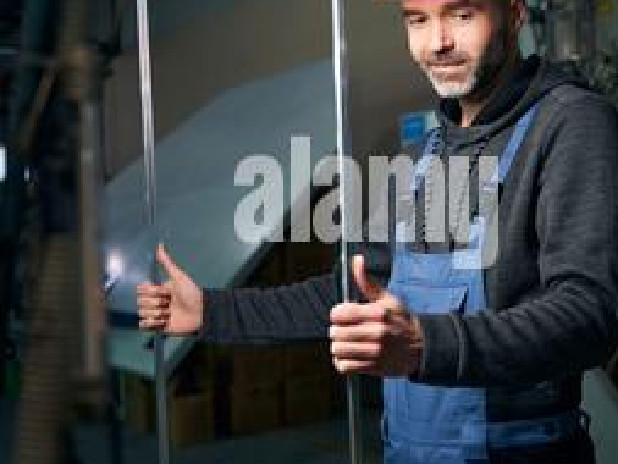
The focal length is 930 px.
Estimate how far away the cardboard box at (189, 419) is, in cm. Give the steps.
Edge pixels: (191, 394), (191, 446)
Physical size ≈ 25.7 cm
Size in pixels = 446 − 394 = 52 px
Distance = focal length × physical size / size in pixels = 930 × 25.7 / 52 = 459.6 cm
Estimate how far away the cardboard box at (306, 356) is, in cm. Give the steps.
Edge pixels: (287, 363), (330, 363)
Physical size ≈ 22.8 cm
Size in pixels = 330 − 287 = 43 px
Distance = focal length × physical size / size in pixels = 930 × 22.8 / 43 = 493.1 cm
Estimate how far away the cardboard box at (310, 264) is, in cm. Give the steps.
Edge pixels: (284, 261), (336, 261)
Physical size ≈ 26.9 cm
Size in pixels = 336 − 284 = 52 px
Distance = focal length × physical size / size in pixels = 930 × 26.9 / 52 = 481.1 cm
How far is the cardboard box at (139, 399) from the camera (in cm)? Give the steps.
Edge pixels: (135, 375), (139, 433)
Physical size ≈ 30.4 cm
Size in pixels = √((139 − 135)² + (433 − 375)²) = 58 px
Distance = focal length × physical size / size in pixels = 930 × 30.4 / 58 = 487.4 cm
